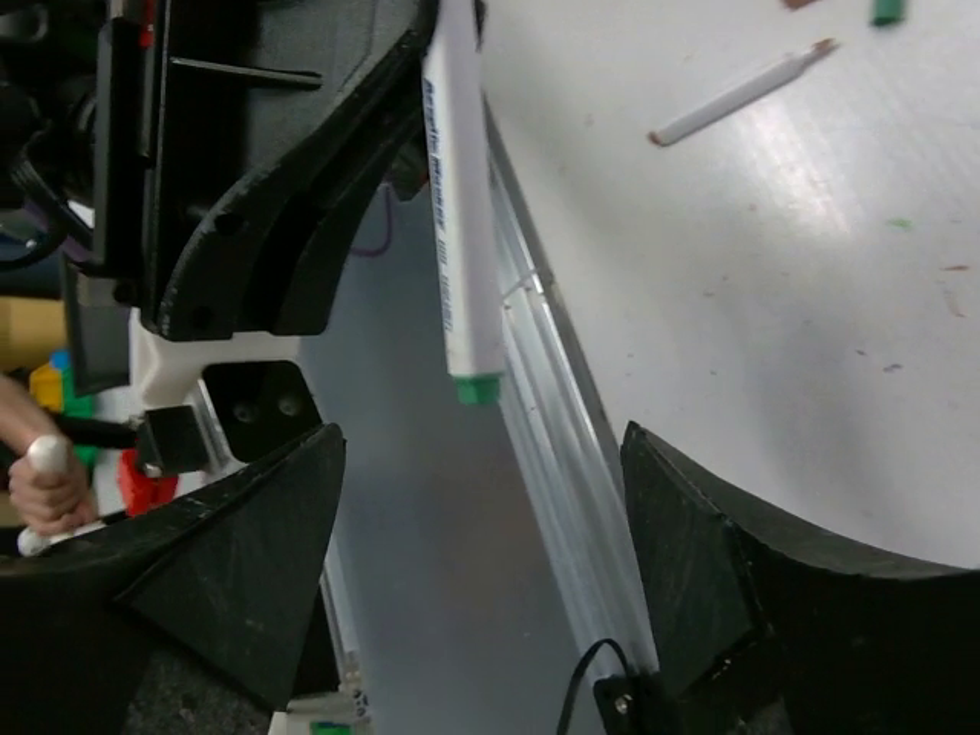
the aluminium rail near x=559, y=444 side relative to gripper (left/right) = Right.
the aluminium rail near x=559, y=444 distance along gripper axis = 0.17 metres.
